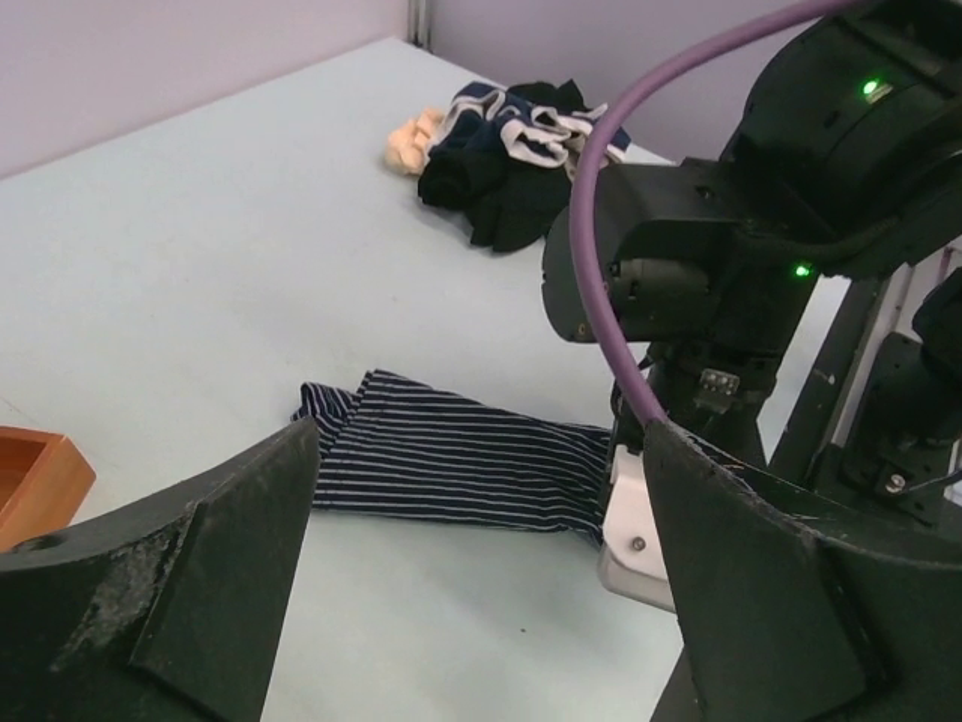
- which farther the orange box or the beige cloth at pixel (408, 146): the beige cloth
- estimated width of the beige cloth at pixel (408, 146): 3.9cm
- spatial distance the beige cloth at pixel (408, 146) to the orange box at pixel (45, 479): 44.3cm
